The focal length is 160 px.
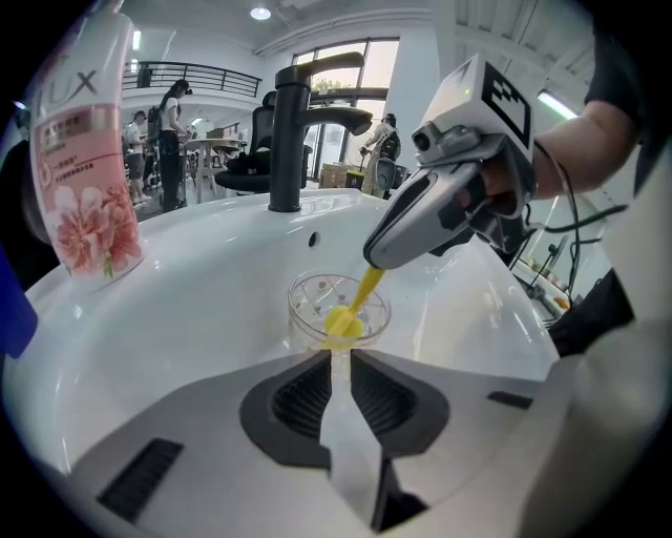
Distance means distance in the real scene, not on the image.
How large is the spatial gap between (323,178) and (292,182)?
11.969 feet

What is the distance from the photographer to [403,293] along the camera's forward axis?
0.294 m

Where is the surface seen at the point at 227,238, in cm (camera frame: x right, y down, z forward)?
(-9.7, -2.8, 12.1)

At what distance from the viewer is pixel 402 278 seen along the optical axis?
331 millimetres

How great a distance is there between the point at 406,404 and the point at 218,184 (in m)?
1.196

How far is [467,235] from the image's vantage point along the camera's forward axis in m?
0.140

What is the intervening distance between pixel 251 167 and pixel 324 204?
1.012 metres

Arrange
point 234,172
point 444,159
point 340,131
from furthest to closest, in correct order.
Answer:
point 340,131
point 234,172
point 444,159

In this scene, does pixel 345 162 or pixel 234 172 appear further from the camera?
pixel 345 162

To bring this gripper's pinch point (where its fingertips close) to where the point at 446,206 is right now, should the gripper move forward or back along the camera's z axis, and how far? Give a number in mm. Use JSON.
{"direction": "back", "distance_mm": 25}

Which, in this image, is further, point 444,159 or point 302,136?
point 302,136

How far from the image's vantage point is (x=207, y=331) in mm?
99

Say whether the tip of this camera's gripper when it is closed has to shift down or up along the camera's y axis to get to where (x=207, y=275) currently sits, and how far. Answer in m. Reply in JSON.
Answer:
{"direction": "up", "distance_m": 0.049}

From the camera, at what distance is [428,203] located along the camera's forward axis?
91mm

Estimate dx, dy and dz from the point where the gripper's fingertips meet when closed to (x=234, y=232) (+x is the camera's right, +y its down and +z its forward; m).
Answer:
(-0.104, -0.088, 0.020)

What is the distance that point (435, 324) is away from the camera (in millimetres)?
234

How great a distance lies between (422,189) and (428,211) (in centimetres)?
5.8

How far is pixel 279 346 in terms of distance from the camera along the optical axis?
0.174 metres

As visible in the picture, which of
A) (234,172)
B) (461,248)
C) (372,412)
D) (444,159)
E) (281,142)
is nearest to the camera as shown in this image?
(372,412)

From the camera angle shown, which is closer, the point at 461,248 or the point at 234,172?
the point at 461,248

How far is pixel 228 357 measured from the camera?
11.6 cm

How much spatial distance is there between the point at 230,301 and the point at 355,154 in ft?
14.540

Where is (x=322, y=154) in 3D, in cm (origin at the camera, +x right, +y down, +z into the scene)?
(-38.9, -317.4, 377.4)

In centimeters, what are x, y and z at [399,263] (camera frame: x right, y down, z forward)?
(4.8, -0.5, 11.5)

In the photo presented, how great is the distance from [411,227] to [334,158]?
15.249ft

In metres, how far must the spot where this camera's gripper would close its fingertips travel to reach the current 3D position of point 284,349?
0.105

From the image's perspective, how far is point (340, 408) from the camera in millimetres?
129
